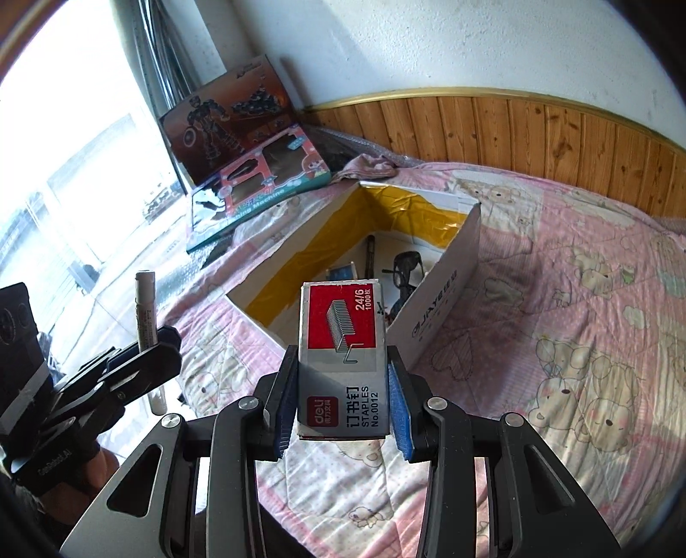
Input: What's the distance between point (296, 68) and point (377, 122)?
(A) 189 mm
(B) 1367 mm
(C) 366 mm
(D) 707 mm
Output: (C) 366 mm
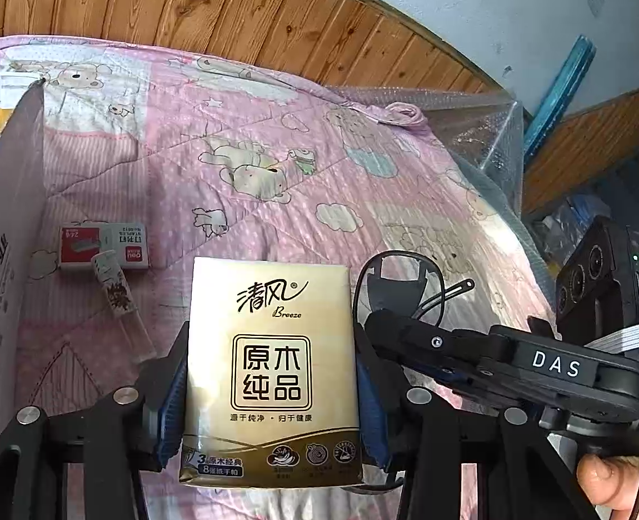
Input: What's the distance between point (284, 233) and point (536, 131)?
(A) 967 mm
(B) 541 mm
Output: (A) 967 mm
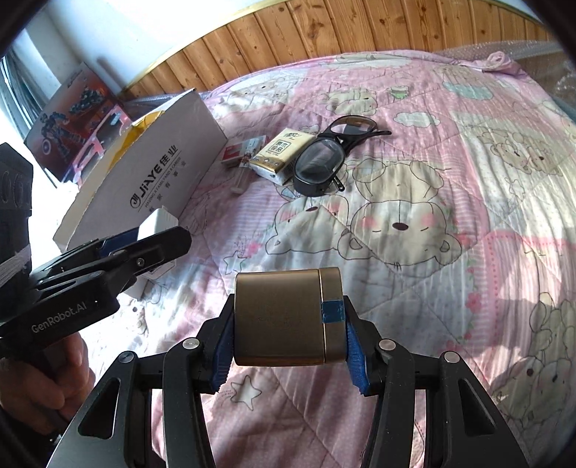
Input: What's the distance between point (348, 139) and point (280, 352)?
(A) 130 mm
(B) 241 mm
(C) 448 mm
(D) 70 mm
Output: (B) 241 mm
